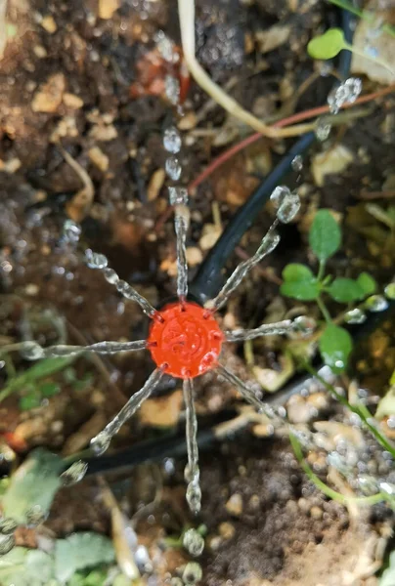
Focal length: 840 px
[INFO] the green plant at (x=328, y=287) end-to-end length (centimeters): 5
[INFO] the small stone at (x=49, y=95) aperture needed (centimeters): 1
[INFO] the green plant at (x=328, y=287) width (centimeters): 3
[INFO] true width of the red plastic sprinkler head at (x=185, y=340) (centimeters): 2
